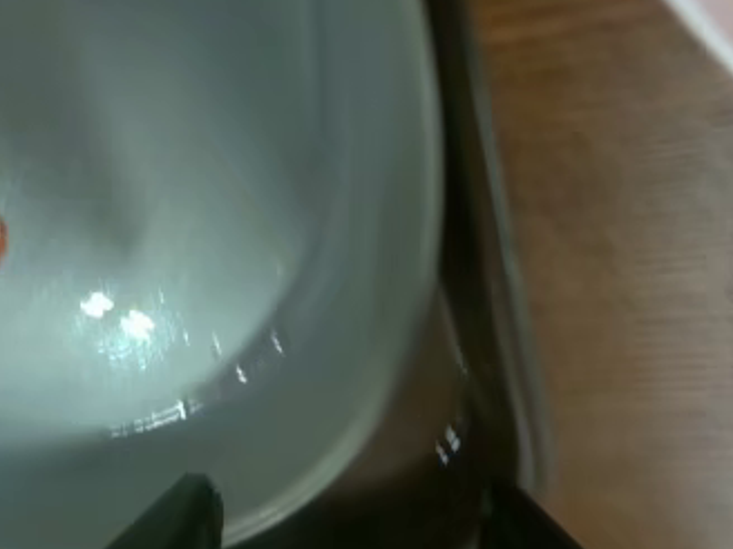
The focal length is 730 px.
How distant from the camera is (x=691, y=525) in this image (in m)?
0.14

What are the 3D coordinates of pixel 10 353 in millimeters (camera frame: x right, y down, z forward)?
(-69, 15, 138)

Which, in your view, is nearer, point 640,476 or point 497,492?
point 497,492

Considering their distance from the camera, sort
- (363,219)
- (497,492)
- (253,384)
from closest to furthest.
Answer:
(497,492) → (363,219) → (253,384)

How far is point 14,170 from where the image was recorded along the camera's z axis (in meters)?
0.12

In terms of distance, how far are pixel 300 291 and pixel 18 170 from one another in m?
0.05

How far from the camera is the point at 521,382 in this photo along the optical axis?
0.416 ft

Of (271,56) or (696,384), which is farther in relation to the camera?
(696,384)

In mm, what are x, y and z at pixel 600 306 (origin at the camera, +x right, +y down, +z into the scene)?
(37, 5, 115)

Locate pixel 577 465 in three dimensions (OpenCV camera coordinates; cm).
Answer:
(3.9, 3.5, 13.7)

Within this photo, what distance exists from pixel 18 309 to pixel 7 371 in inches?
0.65

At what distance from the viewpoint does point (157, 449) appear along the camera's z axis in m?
0.14

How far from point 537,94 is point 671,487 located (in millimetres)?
82

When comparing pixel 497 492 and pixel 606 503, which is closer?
pixel 497 492

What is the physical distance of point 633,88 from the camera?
0.308 ft

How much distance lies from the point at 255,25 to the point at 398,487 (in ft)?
0.31

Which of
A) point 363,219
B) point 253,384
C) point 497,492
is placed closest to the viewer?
point 497,492

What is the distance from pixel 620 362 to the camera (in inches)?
4.78

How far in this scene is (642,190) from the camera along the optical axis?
102mm

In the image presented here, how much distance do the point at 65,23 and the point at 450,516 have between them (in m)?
0.12

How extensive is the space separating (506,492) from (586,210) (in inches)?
1.66

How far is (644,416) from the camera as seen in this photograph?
0.418 ft

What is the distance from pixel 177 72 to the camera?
0.333 feet
